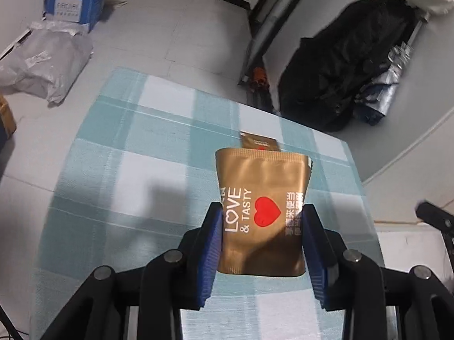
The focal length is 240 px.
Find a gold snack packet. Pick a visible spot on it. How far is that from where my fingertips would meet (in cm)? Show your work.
Where the fingertips would meet: at (260, 215), depth ≈ 13.1 cm
Gold snack packet: at (261, 185), depth ≈ 11.3 cm
Ahead = object depth - fingertip depth = 11.3 - 13.1 = -1.8 cm
Right of the fingertips ≈ 0.1 cm
Down from the fingertips ≈ -2.0 cm
Distance = √(ahead² + right² + down²) = √((-1.8)² + 0.1² + (-2.0)²) = 2.7 cm
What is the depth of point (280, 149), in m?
0.355
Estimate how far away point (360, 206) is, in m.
0.371
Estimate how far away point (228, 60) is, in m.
1.288
